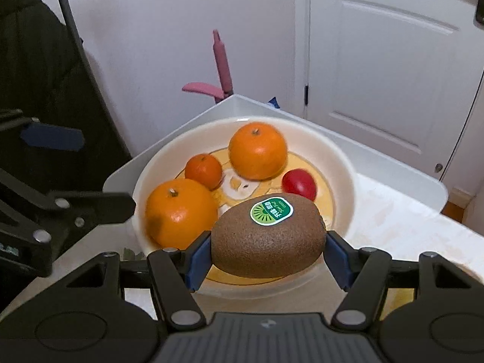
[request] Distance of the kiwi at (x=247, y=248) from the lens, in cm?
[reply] 11.9
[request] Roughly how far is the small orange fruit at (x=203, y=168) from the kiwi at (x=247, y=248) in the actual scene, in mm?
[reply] 153
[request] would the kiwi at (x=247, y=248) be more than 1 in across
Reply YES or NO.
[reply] YES
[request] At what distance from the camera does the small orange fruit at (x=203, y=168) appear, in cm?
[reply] 25.8
